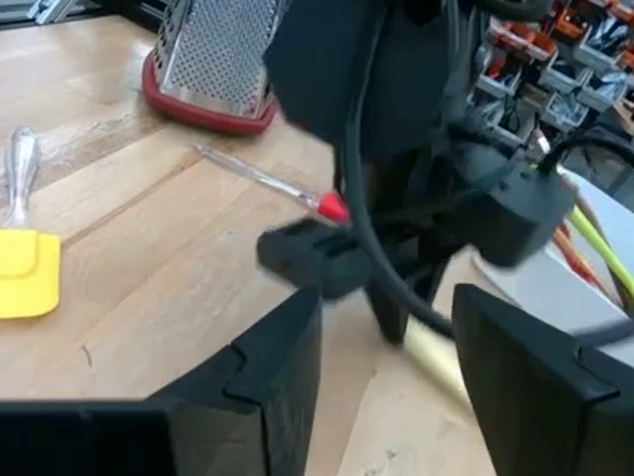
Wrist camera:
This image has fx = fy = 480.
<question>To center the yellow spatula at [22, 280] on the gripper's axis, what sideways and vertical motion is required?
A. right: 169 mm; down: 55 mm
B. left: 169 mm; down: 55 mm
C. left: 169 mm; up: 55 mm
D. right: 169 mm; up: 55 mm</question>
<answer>B</answer>
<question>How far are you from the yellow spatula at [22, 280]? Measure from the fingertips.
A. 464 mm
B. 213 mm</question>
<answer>B</answer>
